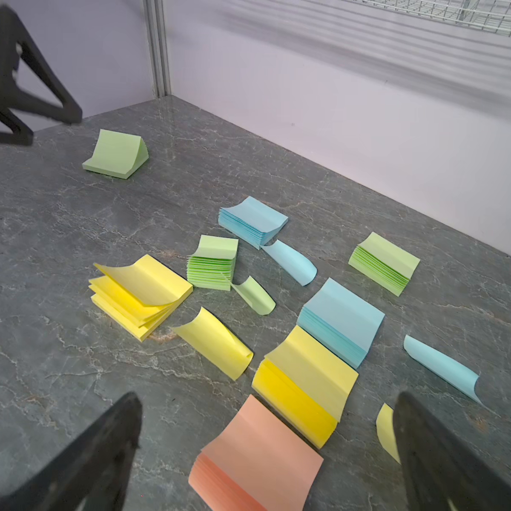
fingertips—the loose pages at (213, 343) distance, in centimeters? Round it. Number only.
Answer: 22
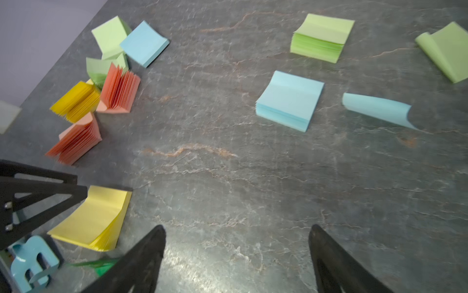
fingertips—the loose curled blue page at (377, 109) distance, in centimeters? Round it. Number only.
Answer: 25
